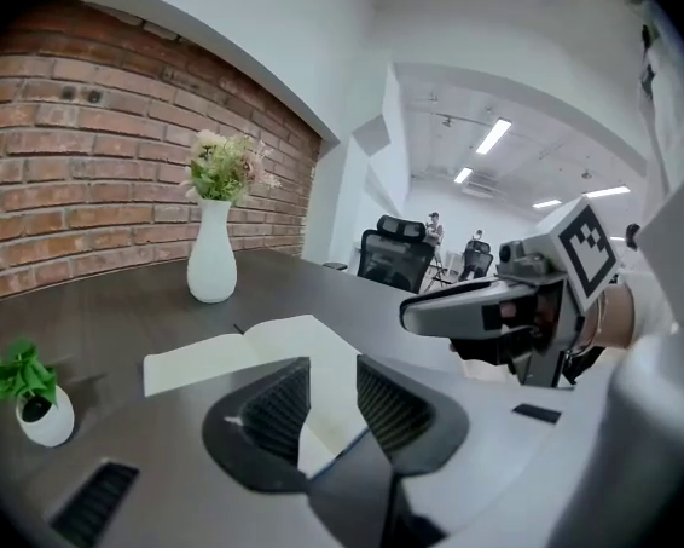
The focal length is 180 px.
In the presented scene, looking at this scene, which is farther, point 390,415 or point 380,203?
point 380,203

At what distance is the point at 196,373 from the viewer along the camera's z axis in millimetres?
171

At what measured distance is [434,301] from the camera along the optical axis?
0.14 meters

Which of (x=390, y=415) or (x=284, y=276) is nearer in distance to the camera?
(x=390, y=415)

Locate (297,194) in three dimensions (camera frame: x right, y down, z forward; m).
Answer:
(-0.255, -0.466, 0.994)

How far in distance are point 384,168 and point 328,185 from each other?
148.1 centimetres

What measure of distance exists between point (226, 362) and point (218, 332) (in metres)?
0.08

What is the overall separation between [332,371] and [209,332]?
0.21m

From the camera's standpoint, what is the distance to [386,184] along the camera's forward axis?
7.788 ft

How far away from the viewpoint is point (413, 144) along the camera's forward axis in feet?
12.17

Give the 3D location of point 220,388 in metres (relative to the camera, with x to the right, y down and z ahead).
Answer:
(-0.054, 0.052, 0.064)

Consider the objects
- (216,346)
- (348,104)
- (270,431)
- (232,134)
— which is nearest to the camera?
(270,431)

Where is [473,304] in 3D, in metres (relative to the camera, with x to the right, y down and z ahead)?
(0.093, 0.022, 0.114)

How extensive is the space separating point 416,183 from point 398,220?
4694 millimetres

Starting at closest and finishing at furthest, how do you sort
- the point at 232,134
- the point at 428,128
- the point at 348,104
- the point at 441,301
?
the point at 441,301
the point at 232,134
the point at 348,104
the point at 428,128

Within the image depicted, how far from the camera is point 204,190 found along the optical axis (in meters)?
0.26

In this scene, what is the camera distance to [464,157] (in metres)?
3.63

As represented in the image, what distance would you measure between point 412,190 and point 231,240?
5.63 metres

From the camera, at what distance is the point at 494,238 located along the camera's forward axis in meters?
4.38

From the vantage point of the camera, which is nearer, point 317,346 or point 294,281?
point 317,346

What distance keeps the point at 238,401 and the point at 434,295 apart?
0.508 ft

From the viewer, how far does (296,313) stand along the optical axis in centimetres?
37.4

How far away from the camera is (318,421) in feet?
0.54
